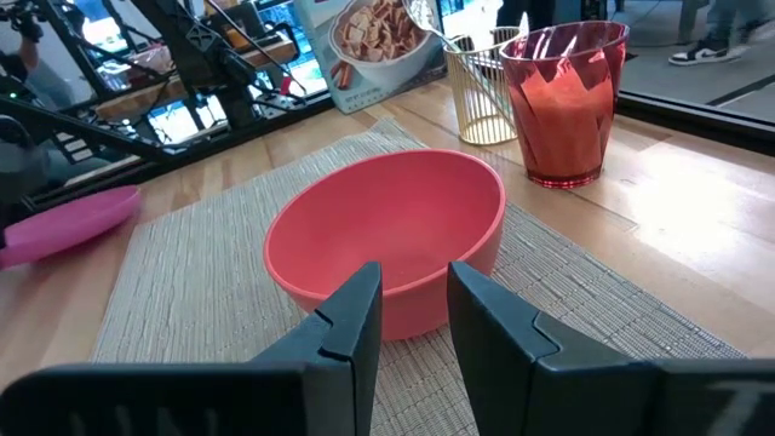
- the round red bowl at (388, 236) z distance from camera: 29.9 centimeters.
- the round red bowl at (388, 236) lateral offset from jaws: Left 1.1 centimeters.
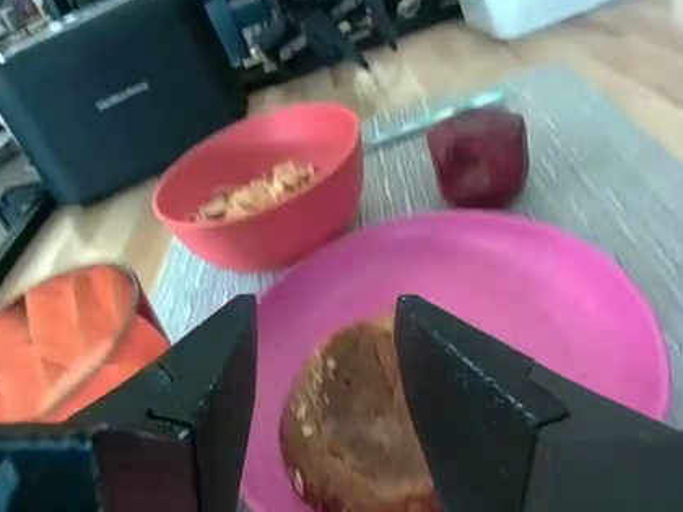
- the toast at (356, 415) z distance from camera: 22.8 centimeters.
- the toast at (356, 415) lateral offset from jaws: Right 2.3 centimeters.
